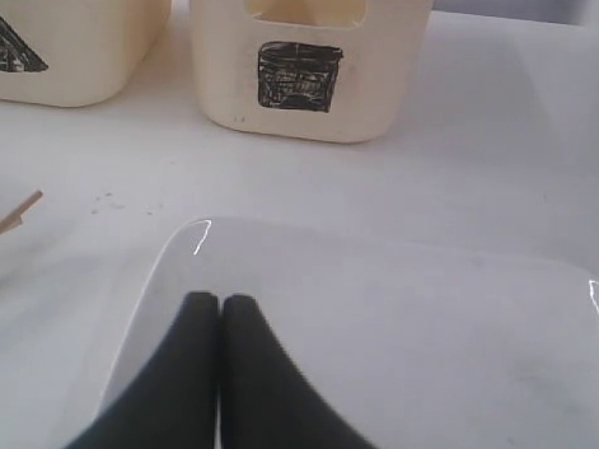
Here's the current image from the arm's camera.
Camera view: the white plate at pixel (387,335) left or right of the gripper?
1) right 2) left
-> 1) right
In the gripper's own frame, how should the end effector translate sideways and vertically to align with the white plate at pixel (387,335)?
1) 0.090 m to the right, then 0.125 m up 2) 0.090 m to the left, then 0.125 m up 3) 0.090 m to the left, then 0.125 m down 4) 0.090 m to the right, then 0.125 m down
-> 4) 0.090 m to the right, then 0.125 m down
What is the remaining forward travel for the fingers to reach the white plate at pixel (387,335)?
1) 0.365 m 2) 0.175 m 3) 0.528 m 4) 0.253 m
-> 2) 0.175 m
